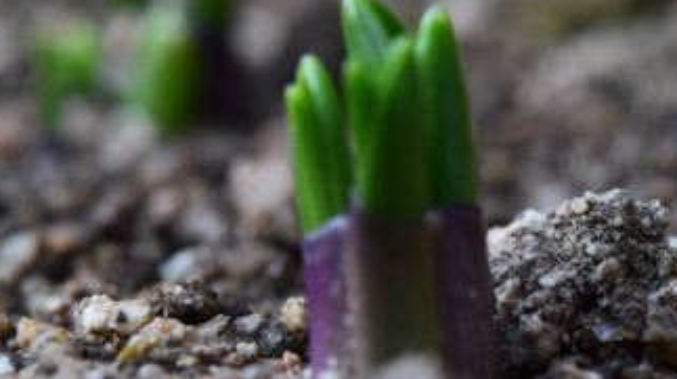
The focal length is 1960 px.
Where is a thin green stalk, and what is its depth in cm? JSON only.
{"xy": [445, 114], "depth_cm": 21.4}
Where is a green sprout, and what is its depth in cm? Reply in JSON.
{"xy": [395, 204], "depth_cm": 20.9}
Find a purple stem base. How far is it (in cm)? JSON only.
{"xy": [466, 308], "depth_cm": 21.6}
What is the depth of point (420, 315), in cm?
21.2
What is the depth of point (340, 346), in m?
0.215
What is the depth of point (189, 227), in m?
0.289
